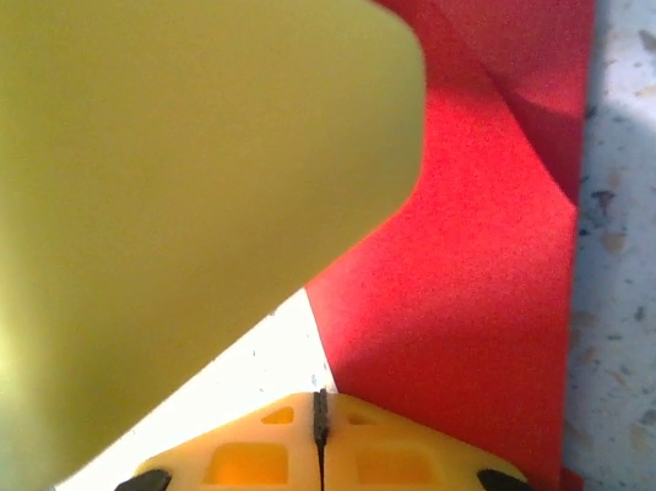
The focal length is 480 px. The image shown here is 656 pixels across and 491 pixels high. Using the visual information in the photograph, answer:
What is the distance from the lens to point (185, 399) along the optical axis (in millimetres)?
139

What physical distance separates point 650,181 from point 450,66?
0.03m

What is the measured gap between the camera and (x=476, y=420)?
7.1 centimetres

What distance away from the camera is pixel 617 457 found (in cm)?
6.1

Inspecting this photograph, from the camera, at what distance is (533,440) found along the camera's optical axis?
6.6cm

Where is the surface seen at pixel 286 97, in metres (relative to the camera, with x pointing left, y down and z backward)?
(0.003, -0.010, -0.032)

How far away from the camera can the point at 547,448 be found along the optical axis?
0.07 m

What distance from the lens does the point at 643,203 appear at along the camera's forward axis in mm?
55

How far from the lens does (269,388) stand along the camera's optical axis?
110 millimetres

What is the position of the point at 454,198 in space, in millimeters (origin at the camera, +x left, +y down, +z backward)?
(-18, -7, -69)

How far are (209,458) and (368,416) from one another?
2.7cm

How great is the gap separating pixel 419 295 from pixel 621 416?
1.19 inches

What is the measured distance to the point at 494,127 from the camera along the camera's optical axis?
6.4 centimetres

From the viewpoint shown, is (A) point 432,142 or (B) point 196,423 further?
(B) point 196,423

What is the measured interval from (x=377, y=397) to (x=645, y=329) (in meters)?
0.04

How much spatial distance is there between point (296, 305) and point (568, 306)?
0.05m

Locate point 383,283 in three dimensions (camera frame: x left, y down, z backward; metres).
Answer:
(-0.009, 0.006, -0.080)

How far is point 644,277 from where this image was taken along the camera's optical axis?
0.06 metres

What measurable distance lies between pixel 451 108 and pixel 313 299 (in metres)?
0.04

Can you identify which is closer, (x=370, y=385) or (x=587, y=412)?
(x=587, y=412)

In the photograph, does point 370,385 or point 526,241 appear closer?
point 526,241

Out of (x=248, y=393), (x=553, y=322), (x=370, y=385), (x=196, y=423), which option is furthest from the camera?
(x=196, y=423)

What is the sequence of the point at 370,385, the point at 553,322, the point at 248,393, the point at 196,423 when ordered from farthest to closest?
the point at 196,423 → the point at 248,393 → the point at 370,385 → the point at 553,322
